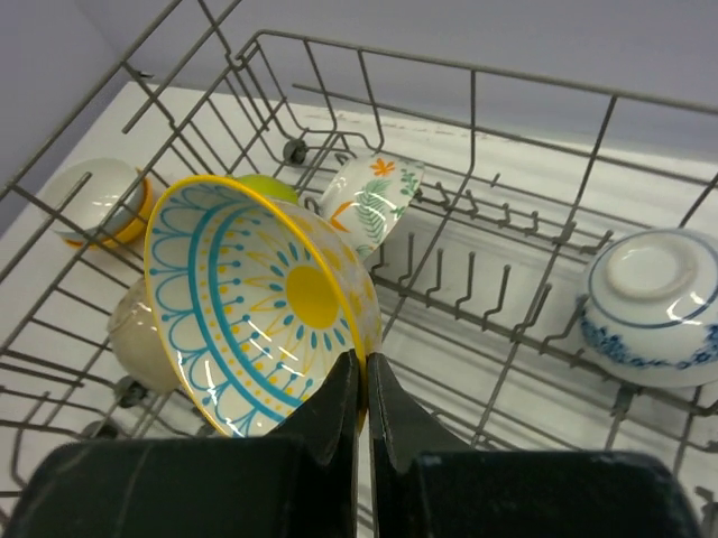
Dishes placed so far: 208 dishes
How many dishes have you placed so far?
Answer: 208 dishes
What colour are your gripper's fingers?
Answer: Black
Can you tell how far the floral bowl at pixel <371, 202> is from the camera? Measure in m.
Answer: I'd estimate 0.347 metres.
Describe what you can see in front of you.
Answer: My black gripper is holding a patterned bowl by its rim, above a metal wire dish rack. Other dishes sit in and around the rack, including an upside-down one on the right and a cup-like one with a leaf design. Behind the rack are a white surface and a plain grey wall.
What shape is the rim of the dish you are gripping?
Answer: Its rim is round.
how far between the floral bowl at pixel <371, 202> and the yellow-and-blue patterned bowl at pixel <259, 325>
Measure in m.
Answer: approx 0.166 metres
